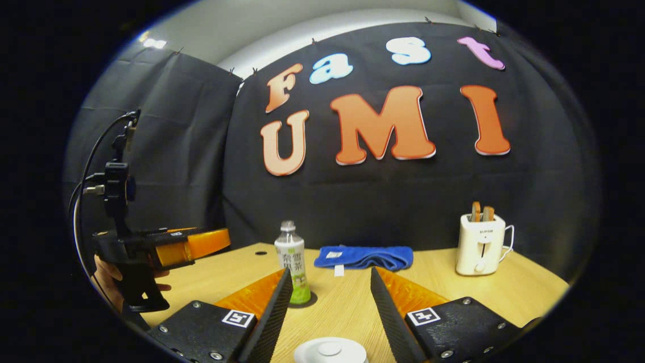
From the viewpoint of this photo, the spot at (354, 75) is 661 millimeters away.
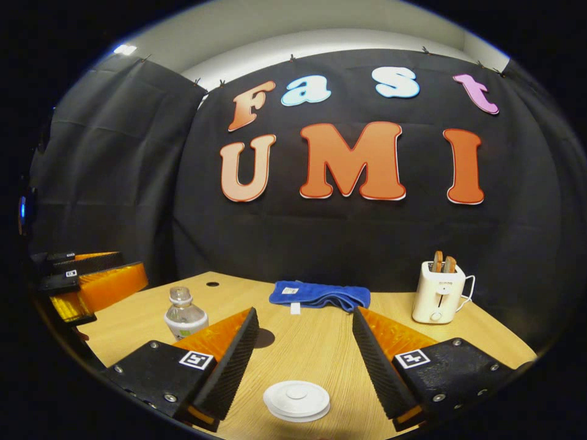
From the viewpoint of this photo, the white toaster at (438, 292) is 331 millimeters away.
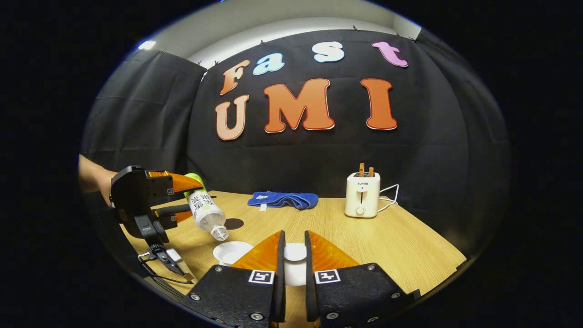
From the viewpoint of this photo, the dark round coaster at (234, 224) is 448 millimeters away.
